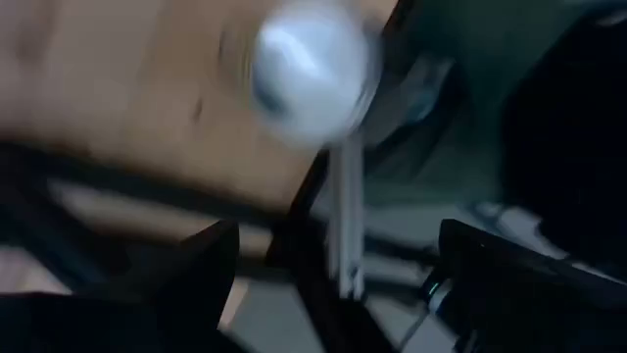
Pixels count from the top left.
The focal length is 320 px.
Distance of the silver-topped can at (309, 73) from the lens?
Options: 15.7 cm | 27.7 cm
15.7 cm

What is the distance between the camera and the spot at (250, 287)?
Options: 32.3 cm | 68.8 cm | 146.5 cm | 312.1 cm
32.3 cm

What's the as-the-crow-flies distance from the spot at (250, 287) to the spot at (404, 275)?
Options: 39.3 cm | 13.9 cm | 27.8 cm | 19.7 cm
19.7 cm

